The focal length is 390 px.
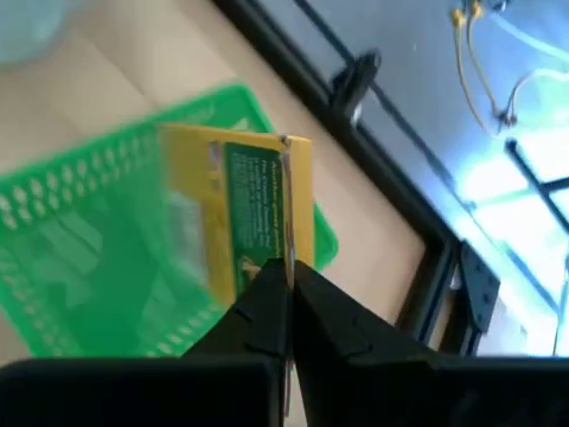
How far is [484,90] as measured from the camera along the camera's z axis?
2.27 metres

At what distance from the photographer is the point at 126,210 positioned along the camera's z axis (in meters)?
0.21

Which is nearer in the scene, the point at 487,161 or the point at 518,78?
the point at 487,161

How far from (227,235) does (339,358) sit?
0.07 meters

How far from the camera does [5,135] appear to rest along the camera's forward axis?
18.8 centimetres

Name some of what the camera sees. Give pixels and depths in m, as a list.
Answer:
- green basket [53,248]: 0.189 m
- crayon box [236,203]: 0.119 m

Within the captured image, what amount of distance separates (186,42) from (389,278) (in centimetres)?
24.1

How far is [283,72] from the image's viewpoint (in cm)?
30.0

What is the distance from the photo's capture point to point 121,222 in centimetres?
21.1

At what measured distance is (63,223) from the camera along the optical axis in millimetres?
194

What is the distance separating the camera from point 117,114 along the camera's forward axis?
0.23 m

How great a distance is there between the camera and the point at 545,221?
2370mm

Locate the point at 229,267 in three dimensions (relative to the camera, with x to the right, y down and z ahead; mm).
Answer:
(-19, 19, 134)

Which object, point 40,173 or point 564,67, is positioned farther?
point 564,67

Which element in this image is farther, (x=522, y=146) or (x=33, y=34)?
(x=522, y=146)

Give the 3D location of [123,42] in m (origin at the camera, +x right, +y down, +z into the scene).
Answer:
(-0.103, -0.109, 0.237)

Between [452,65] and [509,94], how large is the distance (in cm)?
59.8

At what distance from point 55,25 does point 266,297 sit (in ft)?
0.72
